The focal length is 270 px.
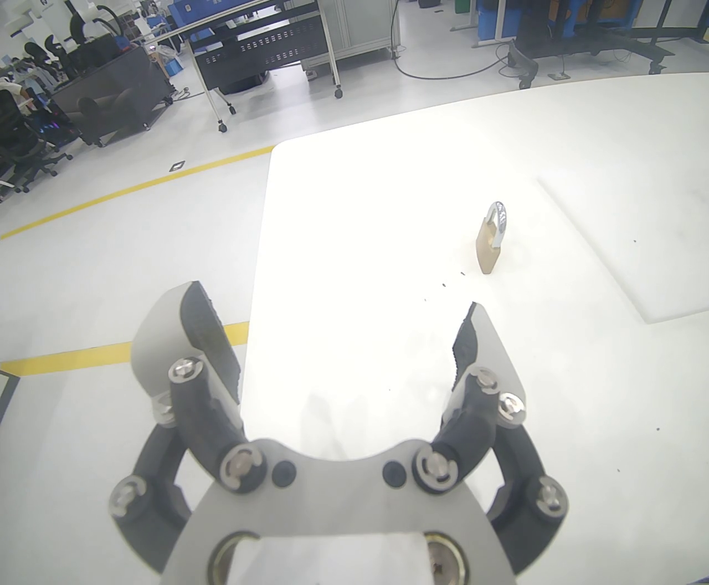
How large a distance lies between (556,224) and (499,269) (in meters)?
0.09

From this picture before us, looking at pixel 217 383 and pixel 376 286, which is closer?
pixel 217 383

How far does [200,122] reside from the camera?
2.56 m

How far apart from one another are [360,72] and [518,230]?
2993 millimetres

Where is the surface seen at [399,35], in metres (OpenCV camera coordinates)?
(0.538, -2.521, 2.450)

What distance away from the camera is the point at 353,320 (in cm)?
26.4

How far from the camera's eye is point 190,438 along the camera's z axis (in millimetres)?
67

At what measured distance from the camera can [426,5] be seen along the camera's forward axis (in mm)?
3590

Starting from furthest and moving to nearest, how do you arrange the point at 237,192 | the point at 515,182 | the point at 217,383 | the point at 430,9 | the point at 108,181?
the point at 430,9
the point at 108,181
the point at 237,192
the point at 515,182
the point at 217,383

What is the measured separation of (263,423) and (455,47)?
350.7 centimetres

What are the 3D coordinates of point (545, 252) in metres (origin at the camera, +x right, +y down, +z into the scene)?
(0.202, -0.040, 0.258)

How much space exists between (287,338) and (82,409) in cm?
137.7

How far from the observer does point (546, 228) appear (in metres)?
0.27

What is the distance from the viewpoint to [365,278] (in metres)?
0.29

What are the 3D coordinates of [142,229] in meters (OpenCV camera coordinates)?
(-1.329, -0.418, 1.693)

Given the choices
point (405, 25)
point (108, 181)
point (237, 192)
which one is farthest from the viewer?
point (405, 25)

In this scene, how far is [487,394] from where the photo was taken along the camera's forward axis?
80mm

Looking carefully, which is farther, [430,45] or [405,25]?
[405,25]

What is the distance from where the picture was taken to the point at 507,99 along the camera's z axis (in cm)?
41.3

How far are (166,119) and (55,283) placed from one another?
7.715ft

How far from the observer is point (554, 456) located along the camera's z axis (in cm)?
17.7

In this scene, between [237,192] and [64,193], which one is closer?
[237,192]

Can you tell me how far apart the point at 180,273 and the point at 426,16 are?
177.70 inches
